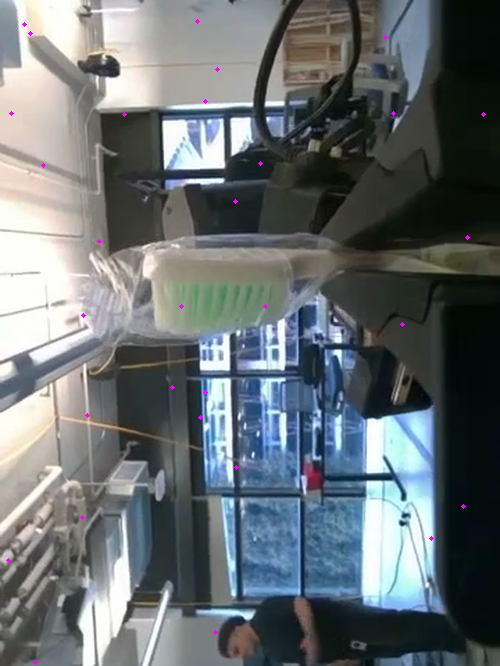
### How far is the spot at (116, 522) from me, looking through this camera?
Roughly 4.31 meters.

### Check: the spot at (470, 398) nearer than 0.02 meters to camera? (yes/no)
No.

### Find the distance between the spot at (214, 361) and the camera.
Roughly 4.80 meters.

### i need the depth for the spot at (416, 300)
Roughly 0.06 meters.

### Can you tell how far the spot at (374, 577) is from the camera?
Roughly 5.03 meters.

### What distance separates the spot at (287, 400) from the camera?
Roughly 4.78 meters.

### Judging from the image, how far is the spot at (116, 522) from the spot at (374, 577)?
Roughly 2.83 meters.

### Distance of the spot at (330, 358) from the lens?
Roughly 4.46 meters.

